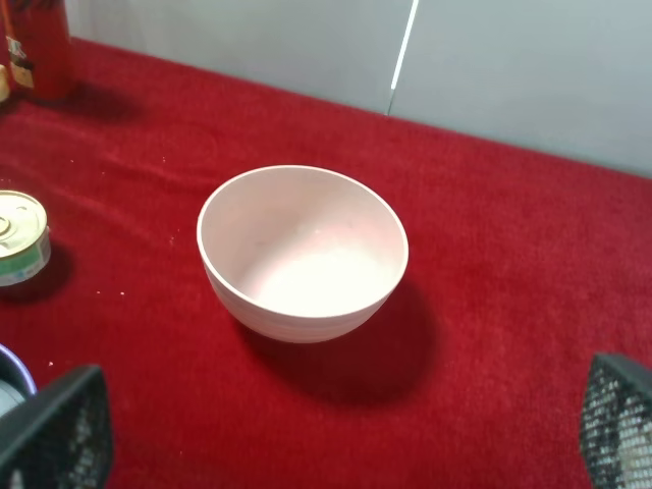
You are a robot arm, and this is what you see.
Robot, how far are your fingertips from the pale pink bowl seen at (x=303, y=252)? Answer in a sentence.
I'd put it at 38.3 centimeters.
